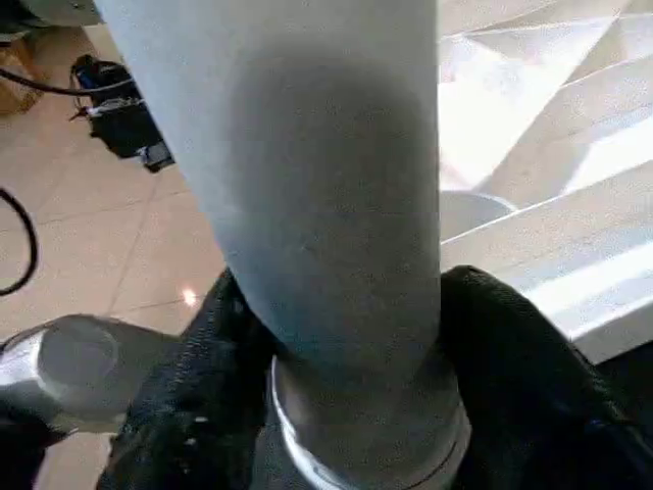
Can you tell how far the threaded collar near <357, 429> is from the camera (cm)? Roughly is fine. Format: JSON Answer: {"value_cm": 9}
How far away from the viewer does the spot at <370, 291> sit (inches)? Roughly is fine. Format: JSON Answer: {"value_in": 3}
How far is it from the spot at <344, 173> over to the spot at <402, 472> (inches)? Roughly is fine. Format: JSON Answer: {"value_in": 3}
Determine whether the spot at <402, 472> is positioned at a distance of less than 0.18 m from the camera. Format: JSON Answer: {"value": true}
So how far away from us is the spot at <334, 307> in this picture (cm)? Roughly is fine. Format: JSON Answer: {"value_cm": 7}
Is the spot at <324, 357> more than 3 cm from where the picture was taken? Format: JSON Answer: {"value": true}
